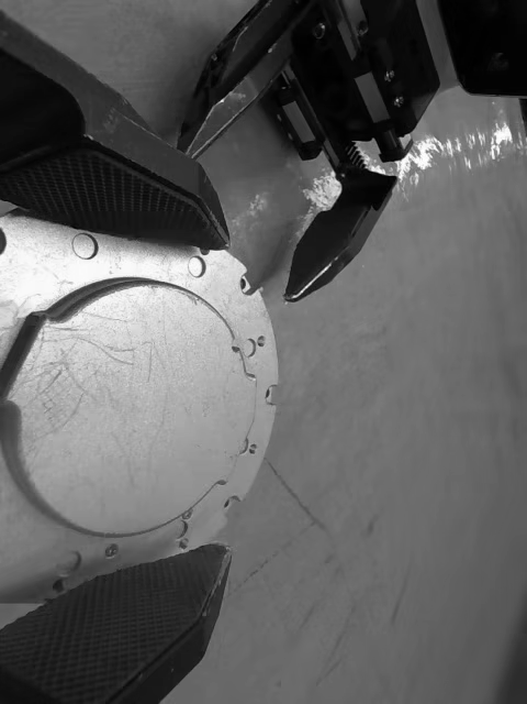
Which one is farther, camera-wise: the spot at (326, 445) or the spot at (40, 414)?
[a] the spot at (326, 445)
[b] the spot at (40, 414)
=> [a]
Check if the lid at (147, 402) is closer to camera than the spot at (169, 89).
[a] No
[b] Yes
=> [b]
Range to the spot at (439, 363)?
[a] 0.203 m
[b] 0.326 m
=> [b]
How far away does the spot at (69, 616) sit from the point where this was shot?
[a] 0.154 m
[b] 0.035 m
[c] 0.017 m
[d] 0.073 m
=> [d]
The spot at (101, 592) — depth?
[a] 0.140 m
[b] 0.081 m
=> [b]
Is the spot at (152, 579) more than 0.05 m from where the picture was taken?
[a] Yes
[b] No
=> [a]
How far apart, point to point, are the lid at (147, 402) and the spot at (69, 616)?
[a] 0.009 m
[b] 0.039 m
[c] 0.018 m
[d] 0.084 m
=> [b]
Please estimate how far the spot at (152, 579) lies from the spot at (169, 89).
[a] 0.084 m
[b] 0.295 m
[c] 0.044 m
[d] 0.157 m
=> [d]
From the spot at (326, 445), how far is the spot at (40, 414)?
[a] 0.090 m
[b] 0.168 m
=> [b]
